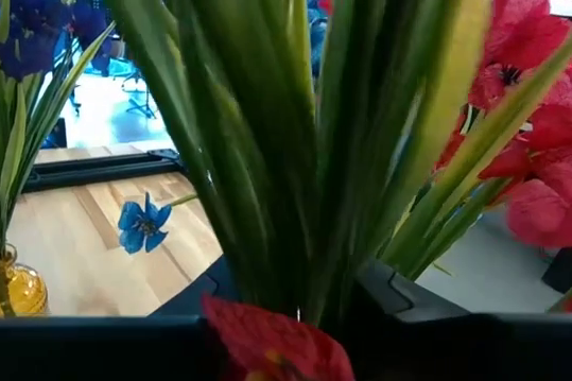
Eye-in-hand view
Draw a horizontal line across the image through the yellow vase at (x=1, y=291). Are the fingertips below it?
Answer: No.
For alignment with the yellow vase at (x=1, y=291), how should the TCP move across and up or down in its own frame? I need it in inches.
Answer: Move 8.1 inches to the left and 4.2 inches down.
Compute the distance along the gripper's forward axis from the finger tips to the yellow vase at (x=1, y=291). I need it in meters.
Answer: The yellow vase at (x=1, y=291): 0.115 meters.
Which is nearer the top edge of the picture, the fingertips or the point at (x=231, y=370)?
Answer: The fingertips are closer to the top edge than the point at (x=231, y=370).
